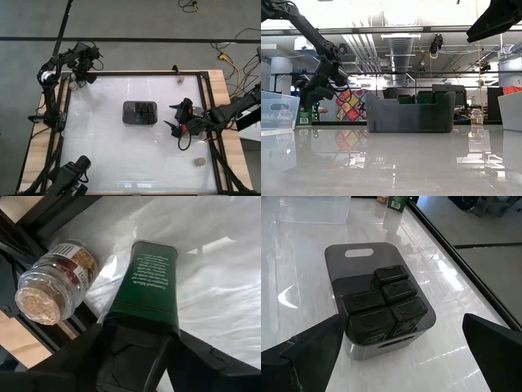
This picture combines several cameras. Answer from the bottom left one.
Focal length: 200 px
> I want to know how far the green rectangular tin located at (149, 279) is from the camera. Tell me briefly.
Around 10.0 centimeters.
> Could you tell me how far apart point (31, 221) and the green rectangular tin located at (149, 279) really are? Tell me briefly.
About 9.5 centimeters, straight-line.
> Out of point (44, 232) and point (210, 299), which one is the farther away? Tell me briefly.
Point (210, 299) lies farther out.
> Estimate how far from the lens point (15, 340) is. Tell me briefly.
That's 26.6 centimeters.
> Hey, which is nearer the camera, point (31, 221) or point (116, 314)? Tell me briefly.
It's point (116, 314).
